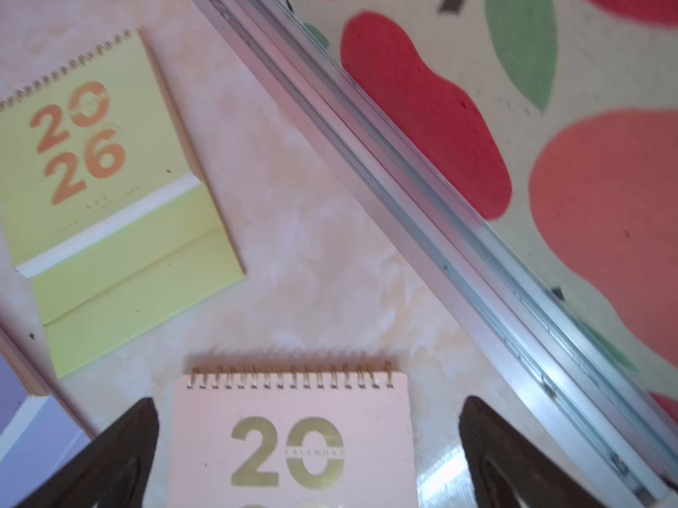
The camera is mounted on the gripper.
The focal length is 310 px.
<question>What's the z-distance of the surface at (491, 95) from the camera?</question>
<answer>17.7 cm.</answer>
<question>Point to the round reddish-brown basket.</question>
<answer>Not visible.</answer>
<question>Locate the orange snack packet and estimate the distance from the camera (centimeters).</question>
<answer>Orange snack packet not found.</answer>
<question>need distance the surface at (132, 205) to the surface at (27, 414)</question>
<answer>15.6 cm.</answer>
<question>How far is the peach calendar at (291, 451) from me, looking through this camera?</question>
<answer>20.4 cm.</answer>
